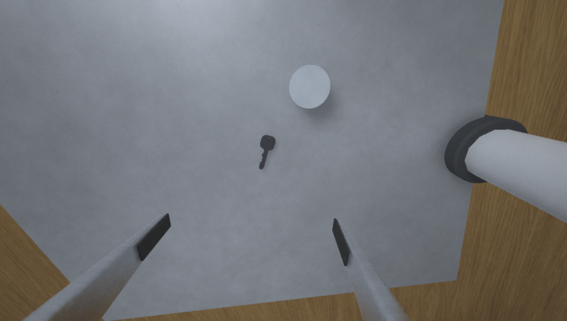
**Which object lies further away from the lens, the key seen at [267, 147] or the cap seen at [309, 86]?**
The key

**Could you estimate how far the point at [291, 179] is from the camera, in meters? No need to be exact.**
About 0.30 meters

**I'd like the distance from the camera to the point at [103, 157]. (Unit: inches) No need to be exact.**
About 11 inches

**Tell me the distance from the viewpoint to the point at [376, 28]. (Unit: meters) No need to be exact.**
About 0.22 meters

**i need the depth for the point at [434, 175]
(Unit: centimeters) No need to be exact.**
About 29 centimeters

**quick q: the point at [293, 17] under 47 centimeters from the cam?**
Yes

